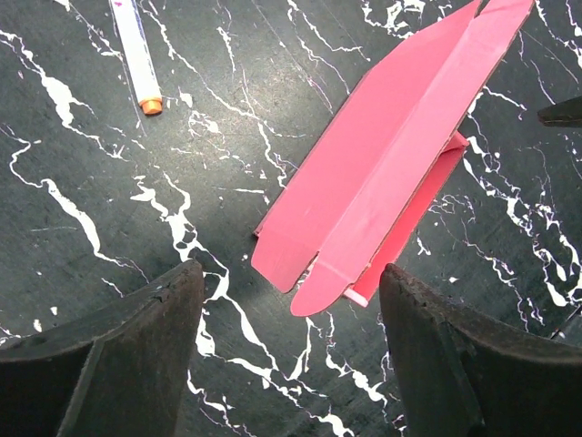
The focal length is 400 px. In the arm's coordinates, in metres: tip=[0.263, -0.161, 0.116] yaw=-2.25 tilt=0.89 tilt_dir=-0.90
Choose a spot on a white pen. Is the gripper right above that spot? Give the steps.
White pen: at (134, 27)
Spot straight below the gripper: (273, 260)
Gap right in the image ≈ -0.067 m
Gap up in the image ≈ 0.124 m
Image right, in the arm's axes = (cos(yaw), sin(yaw)) = (cos(-2.25), sin(-2.25)) = (-0.628, -0.778)
Image up, in the arm's axes = (-sin(yaw), cos(yaw)) = (0.778, -0.628)
Move = gap right × image right + gap up × image up = -0.067 × (-0.628, -0.778) + 0.124 × (0.778, -0.628) = (0.139, -0.026) m
New position = tip + move = (0.263, -0.161) + (0.139, -0.026) = (0.402, -0.187) m
Length of the move = √(0.139² + (-0.026)²) = 0.141 m
Lined up (within 0.02 m)? 0.141 ≥ 0.02, so no
